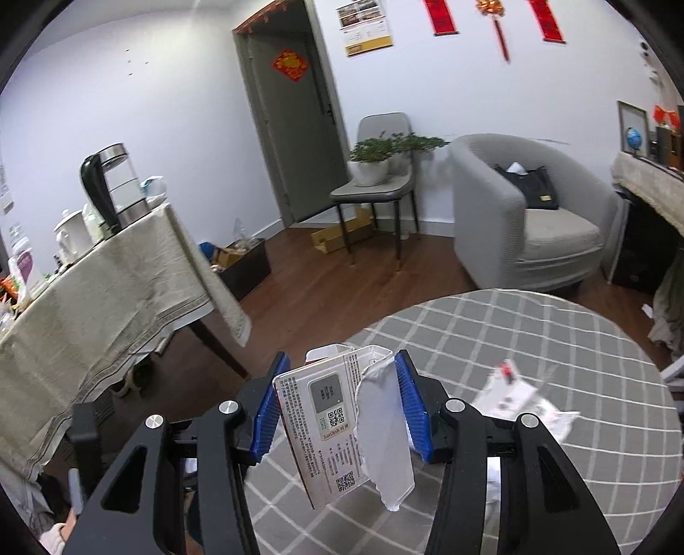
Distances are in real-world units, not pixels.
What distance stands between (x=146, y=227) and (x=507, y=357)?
0.69 meters

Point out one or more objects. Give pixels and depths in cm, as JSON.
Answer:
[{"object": "opened white card package", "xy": [324, 431], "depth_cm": 10.2}, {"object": "torn paper scrap", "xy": [519, 394], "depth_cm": 19.8}]

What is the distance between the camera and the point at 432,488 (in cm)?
15.4

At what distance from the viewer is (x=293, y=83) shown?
6.259 ft

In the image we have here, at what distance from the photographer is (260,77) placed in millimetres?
1692

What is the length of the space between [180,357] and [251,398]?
4.562 ft

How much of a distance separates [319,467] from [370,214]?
1792 millimetres

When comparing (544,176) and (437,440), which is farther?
(544,176)

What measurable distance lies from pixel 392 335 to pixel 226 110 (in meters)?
2.24

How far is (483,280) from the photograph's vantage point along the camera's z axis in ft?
2.98

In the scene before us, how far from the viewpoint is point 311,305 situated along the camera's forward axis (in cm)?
131.1

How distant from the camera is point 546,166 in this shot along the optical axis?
2.898ft

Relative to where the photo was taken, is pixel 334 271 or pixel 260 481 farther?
pixel 334 271

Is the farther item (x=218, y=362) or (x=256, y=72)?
(x=256, y=72)

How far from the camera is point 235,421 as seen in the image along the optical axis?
70mm

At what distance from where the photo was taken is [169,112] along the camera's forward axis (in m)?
1.26

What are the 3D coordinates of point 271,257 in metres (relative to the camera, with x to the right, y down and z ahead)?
(-0.529, -0.227, 1.928)

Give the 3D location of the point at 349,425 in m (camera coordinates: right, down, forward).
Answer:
(0.004, 0.062, 0.108)
